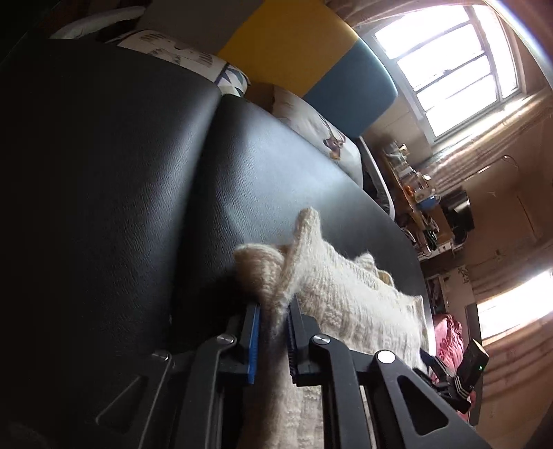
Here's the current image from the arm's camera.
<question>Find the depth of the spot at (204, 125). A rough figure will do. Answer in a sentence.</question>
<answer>Relative to the camera, the spot at (204, 125) sits at a depth of 8 inches.</answer>
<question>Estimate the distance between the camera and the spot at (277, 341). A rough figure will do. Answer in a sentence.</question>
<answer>In camera coordinates, the spot at (277, 341) has a depth of 4 inches.</answer>
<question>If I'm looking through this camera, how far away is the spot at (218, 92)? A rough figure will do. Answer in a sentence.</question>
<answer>From the viewpoint of this photo, the spot at (218, 92) is 10 inches away.</answer>
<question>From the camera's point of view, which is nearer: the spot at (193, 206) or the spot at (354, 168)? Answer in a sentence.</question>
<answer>Of the spot at (193, 206) and the spot at (354, 168), the camera is closer to the spot at (193, 206).</answer>
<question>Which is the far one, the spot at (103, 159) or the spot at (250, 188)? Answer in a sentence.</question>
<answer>Comparing the spot at (103, 159) with the spot at (250, 188), the object at greater depth is the spot at (250, 188).</answer>
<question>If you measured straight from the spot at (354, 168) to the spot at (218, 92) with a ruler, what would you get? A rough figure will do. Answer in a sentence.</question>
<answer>Going straight from the spot at (354, 168) to the spot at (218, 92) covers 28 inches.</answer>
